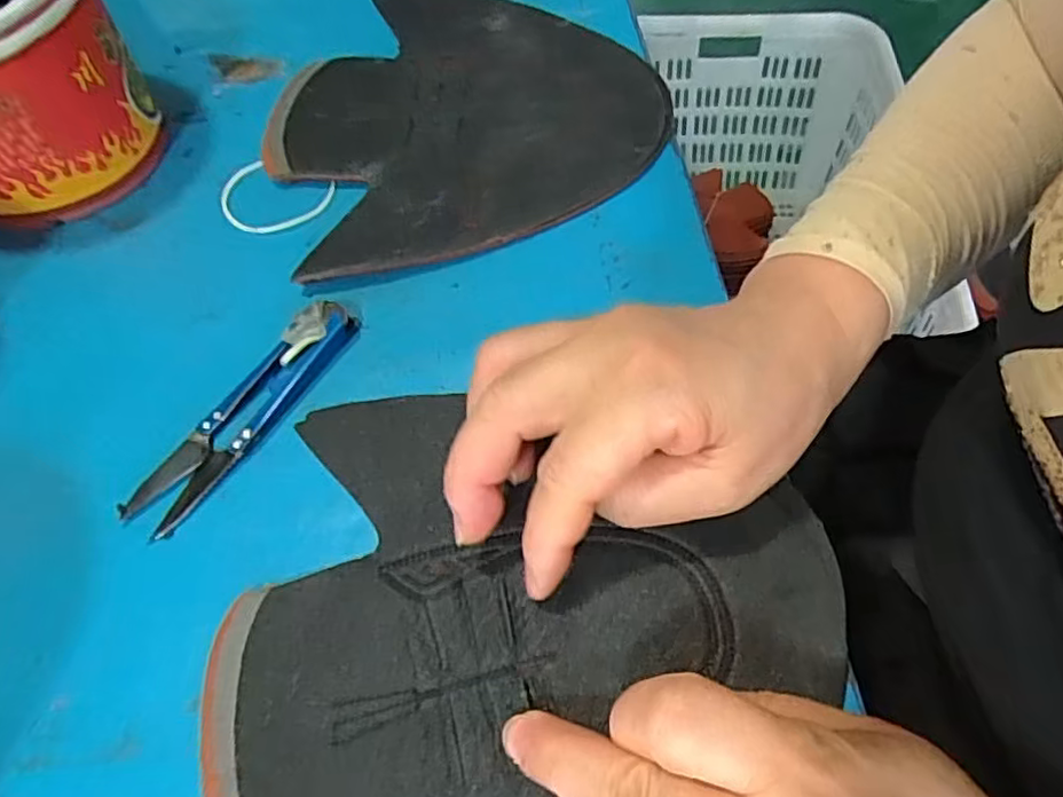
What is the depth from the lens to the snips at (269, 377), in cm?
26.3
